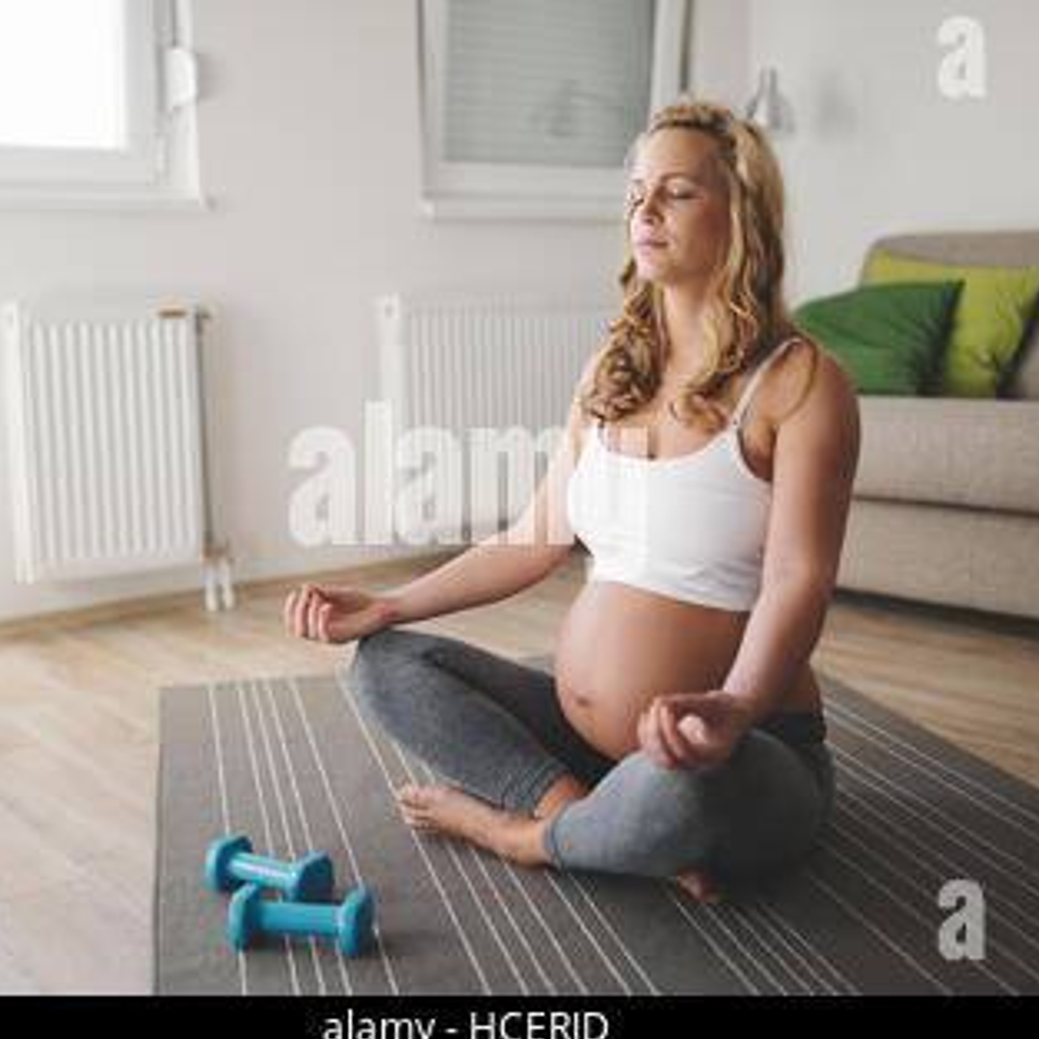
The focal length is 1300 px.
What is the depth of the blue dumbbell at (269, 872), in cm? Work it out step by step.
Opposite edges: (205, 859), (334, 876)
Real size ≈ 14.3 cm
Size in pixels = √((334 − 205)² + (876 − 859)²) = 130 px
Distance from the camera = focal length × real size ÷ size in pixels = 1300 × 14.3 ÷ 130 = 143.0 cm
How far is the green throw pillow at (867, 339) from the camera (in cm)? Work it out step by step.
Opposite edges: (794, 320), (954, 320)
Real size ≈ 37.1 cm
Size in pixels = 954 − 794 = 160 px
Distance from the camera = focal length × real size ÷ size in pixels = 1300 × 37.1 ÷ 160 = 301.4 cm
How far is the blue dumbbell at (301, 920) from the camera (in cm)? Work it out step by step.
Opposite edges: (228, 918), (374, 923)
Real size ≈ 14.8 cm
Size in pixels = √((374 − 228)² + (923 − 918)²) = 146 px
Distance from the camera = focal length × real size ÷ size in pixels = 1300 × 14.8 ÷ 146 = 131.8 cm
